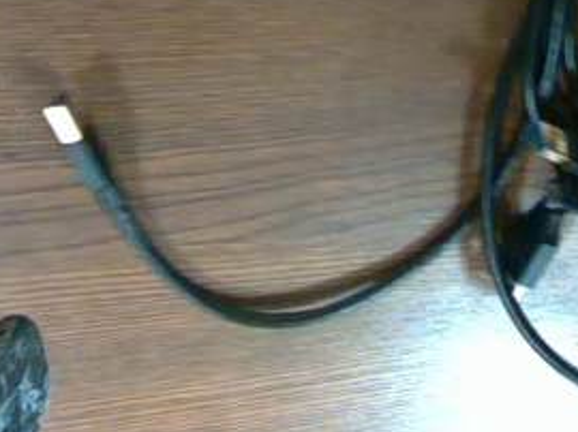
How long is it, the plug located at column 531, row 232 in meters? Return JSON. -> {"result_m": 0.036}
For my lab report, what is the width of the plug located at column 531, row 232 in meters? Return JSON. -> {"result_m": 0.021}
